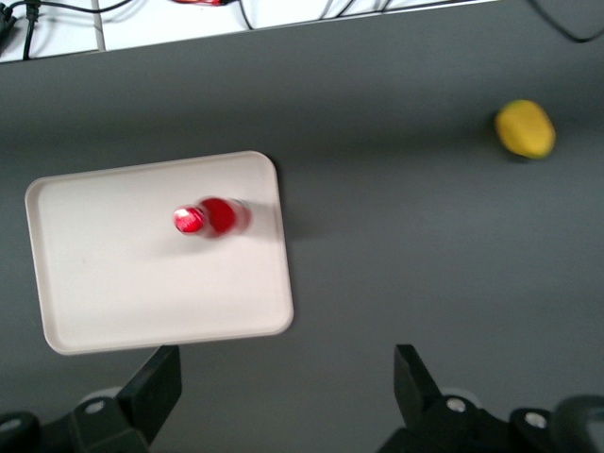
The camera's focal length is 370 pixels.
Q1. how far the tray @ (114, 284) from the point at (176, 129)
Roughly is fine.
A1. They're about 252 millimeters apart.

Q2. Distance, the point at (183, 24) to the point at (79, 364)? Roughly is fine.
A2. About 544 millimeters apart.

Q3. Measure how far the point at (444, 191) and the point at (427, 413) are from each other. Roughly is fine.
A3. It's about 478 millimeters.

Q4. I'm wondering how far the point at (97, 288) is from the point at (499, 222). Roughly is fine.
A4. It's about 608 millimeters.

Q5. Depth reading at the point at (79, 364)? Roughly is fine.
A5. I'd say 554 millimeters.

